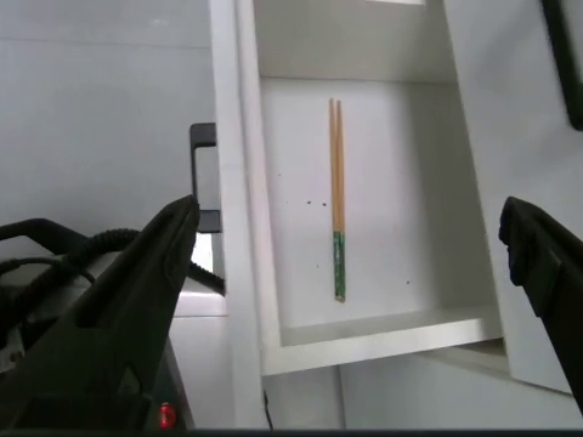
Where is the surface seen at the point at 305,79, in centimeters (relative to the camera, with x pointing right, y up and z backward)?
(1.6, 16.3, -46.0)

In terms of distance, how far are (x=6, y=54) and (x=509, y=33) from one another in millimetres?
928

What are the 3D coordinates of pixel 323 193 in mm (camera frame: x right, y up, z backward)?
(36, 28, -441)

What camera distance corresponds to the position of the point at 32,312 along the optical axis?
502 mm

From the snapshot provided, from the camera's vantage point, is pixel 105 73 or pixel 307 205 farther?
pixel 105 73

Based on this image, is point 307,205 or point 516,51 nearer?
point 516,51

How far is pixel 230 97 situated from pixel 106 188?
0.589 meters

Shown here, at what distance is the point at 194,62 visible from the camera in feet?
2.731

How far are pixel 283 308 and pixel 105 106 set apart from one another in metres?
0.615

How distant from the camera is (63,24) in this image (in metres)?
0.835

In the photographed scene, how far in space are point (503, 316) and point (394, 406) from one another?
24.3 cm

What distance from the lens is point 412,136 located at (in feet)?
1.522

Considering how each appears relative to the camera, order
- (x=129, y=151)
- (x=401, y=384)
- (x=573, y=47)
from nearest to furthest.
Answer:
(x=573, y=47) < (x=401, y=384) < (x=129, y=151)

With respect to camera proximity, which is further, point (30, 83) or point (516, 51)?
point (30, 83)

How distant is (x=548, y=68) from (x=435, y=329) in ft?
0.631

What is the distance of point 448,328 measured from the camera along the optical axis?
29.2 centimetres

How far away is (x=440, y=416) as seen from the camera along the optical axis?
0.351 metres

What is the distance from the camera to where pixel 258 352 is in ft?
0.797

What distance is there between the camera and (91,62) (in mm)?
822

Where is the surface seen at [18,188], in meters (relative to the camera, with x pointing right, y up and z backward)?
(-0.500, 0.055, -0.758)

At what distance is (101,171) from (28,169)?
0.128 meters

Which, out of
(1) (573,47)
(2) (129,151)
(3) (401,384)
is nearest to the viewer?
(1) (573,47)

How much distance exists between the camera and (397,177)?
45.3 centimetres
